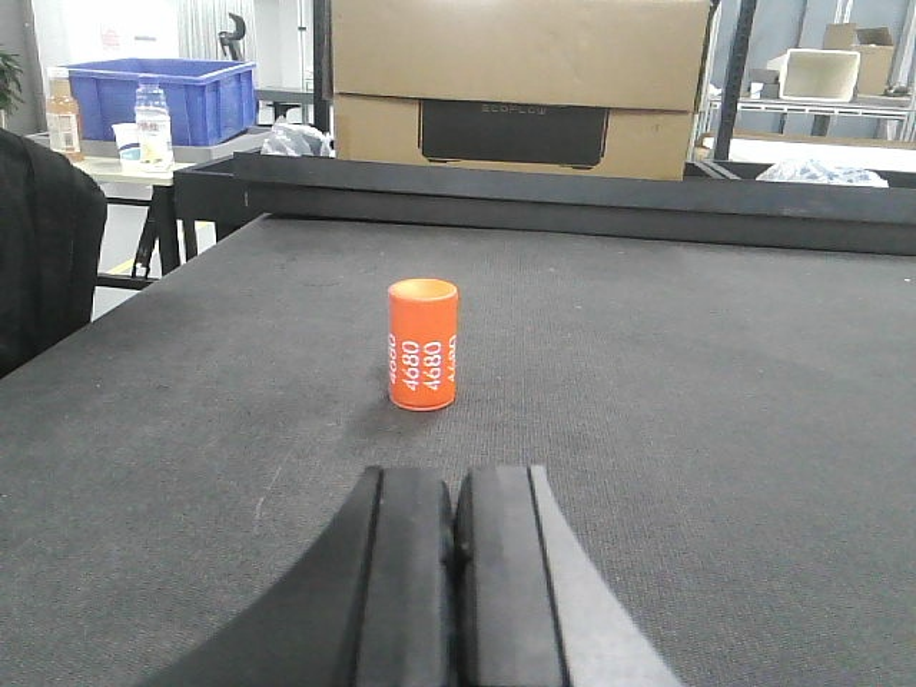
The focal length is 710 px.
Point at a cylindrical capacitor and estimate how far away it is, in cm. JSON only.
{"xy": [424, 344], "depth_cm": 44.4}
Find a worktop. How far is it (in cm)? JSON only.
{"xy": [687, 428], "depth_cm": 46.0}
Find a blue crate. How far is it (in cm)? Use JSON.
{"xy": [215, 105], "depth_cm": 153.3}
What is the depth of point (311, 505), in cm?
36.5
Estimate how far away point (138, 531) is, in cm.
34.3
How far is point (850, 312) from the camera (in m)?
0.691
